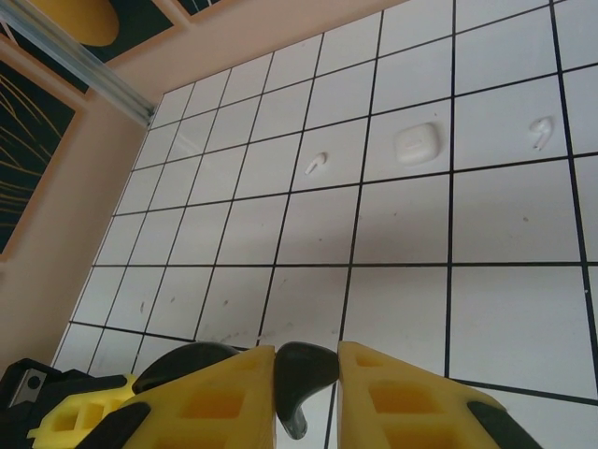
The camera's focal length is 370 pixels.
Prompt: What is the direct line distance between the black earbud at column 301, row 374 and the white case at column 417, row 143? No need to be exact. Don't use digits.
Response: thirty-five centimetres

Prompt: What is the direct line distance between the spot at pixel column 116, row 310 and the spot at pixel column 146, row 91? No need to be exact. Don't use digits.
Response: fifty centimetres

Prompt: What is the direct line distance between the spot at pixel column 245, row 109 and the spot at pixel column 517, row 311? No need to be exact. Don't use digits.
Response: forty-nine centimetres

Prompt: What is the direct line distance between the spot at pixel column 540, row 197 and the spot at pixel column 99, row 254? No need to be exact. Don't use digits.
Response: sixty-seven centimetres

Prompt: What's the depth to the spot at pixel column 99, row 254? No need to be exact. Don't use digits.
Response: sixty-six centimetres

